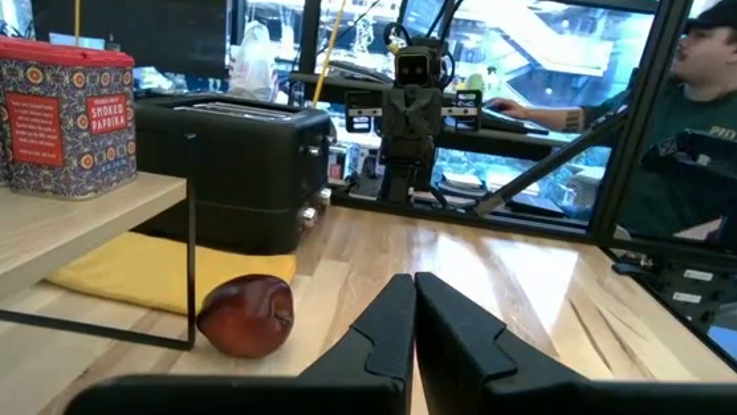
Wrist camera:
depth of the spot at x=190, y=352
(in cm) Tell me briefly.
The spot at x=190, y=352 sits about 35.0 centimeters away.
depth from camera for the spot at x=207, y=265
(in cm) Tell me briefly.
I'd say 47.0 centimeters.
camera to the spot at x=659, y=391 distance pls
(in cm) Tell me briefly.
Somewhere near 3.4 centimeters.
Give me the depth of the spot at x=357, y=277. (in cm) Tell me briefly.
Its depth is about 50.7 centimeters.
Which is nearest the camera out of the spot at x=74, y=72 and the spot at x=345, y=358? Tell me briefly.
The nearer one is the spot at x=345, y=358.
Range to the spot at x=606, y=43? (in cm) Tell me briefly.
Around 131.4 centimeters.
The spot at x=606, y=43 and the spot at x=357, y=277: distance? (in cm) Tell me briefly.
It's about 123.8 centimeters.
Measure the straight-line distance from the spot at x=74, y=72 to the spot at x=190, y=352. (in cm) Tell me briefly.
Close to 22.8 centimeters.
